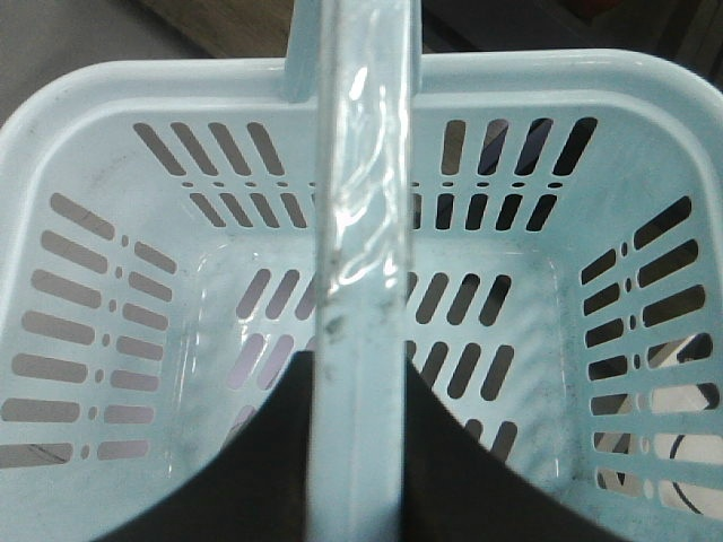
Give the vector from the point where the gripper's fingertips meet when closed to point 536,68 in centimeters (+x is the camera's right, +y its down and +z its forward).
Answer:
(6.9, -9.6, 8.5)

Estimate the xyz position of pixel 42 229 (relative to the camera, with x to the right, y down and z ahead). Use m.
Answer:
(-0.124, -0.007, 0.231)

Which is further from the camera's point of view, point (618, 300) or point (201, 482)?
point (618, 300)

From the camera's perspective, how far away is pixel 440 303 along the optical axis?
32.7 cm

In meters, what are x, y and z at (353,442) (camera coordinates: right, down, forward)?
(0.001, 0.027, 0.077)

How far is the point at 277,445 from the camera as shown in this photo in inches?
3.12

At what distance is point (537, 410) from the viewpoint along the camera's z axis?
30.1 centimetres

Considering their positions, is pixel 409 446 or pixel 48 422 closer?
pixel 409 446

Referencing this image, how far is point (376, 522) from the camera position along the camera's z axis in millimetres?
78

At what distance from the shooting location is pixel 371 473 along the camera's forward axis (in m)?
0.079

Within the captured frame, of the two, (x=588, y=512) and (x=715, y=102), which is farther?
(x=588, y=512)

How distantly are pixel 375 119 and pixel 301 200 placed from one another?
217mm

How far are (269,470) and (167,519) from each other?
1.5 centimetres

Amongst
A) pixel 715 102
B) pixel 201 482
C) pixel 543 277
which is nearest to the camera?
pixel 201 482

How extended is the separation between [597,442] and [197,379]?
0.718 feet

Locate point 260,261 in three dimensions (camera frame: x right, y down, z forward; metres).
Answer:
(-0.053, 0.009, 0.345)

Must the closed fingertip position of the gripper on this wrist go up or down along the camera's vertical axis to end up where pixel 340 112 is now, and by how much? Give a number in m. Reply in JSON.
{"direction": "up", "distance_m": 0.052}

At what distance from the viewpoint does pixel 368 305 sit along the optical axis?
8.5 cm

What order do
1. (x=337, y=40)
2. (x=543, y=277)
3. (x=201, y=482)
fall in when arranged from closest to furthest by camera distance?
(x=201, y=482) < (x=337, y=40) < (x=543, y=277)

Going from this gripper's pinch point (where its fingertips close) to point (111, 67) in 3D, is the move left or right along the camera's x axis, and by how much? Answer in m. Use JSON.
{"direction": "left", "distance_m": 0.094}

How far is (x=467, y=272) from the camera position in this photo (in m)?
0.330

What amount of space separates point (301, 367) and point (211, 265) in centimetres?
25.4

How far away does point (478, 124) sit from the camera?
0.226 m

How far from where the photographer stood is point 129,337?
29.8 cm

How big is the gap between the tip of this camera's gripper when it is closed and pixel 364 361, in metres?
0.041

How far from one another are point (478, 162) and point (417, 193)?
1.74 inches

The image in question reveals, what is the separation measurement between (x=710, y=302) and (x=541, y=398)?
5.06 inches
